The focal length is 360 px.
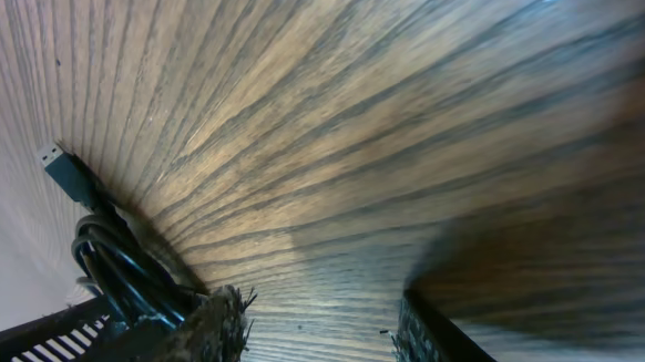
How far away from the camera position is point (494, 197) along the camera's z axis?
0.067 meters

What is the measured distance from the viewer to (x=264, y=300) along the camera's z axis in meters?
0.154

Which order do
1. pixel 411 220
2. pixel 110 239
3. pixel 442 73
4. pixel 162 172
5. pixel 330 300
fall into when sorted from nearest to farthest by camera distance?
pixel 442 73 < pixel 411 220 < pixel 330 300 < pixel 162 172 < pixel 110 239

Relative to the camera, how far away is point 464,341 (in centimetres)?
6.6

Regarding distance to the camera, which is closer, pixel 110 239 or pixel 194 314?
pixel 194 314

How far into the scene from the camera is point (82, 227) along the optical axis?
19.1cm

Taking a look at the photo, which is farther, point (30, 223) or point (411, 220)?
point (30, 223)

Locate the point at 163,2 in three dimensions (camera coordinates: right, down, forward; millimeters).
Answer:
(-41, -46, 91)

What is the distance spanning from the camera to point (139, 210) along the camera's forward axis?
0.187m

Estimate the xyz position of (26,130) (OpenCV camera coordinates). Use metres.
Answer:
(-0.195, -0.034, 0.235)

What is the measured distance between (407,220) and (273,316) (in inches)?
3.87

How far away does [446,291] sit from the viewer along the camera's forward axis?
0.087m

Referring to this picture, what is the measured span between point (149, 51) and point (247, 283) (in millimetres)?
97

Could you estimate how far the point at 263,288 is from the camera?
14.7cm

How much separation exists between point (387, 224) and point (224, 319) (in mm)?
42

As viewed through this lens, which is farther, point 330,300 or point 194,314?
point 330,300

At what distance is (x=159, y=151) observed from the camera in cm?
13.7

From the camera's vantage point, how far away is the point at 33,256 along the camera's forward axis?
0.684 m

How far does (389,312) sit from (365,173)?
0.156ft

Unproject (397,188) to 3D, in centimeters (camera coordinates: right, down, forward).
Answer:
(1.6, 0.2, 7.9)

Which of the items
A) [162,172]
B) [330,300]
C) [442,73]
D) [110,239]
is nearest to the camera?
[442,73]

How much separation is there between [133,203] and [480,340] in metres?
0.169

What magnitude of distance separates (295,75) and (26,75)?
179mm
